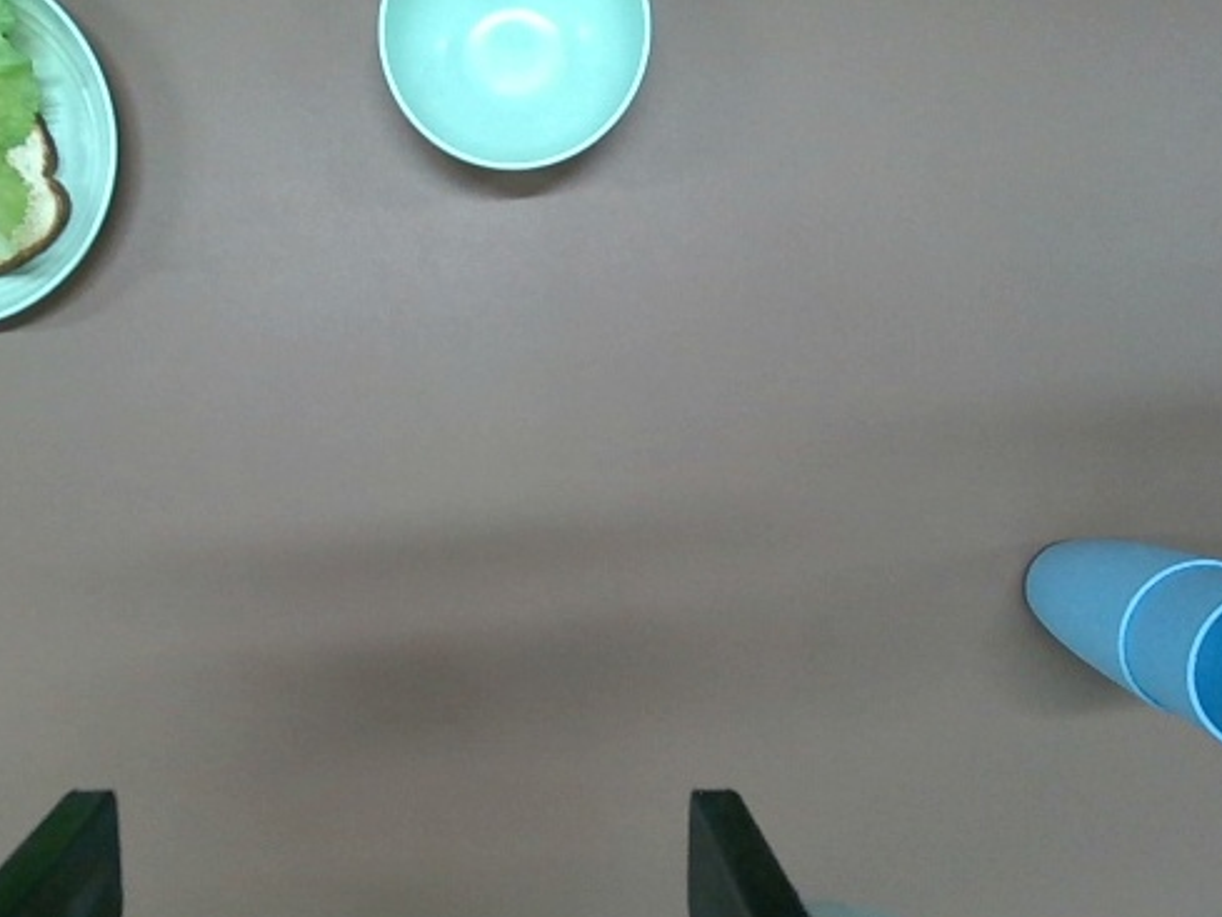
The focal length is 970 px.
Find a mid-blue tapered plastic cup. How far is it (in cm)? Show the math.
Location: (1090, 585)
Edge pixels: (1077, 653), (1151, 546)
Size in the image = √((1151 - 1077)² + (653 - 546)²) = 130 px
Actual size ≈ 6.7 cm
Distance from the camera = focal length · actual size / size in the image = 970 · 6.7 / 130 = 50.0 cm
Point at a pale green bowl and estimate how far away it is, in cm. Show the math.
Location: (513, 33)
Edge pixels: (381, 28), (648, 28)
Size in the image = 648 - 381 = 267 px
Actual size ≈ 13.5 cm
Distance from the camera = focal length · actual size / size in the image = 970 · 13.5 / 267 = 49.0 cm
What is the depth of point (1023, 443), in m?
0.56
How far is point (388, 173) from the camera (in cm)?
53.9
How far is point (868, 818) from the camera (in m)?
0.59
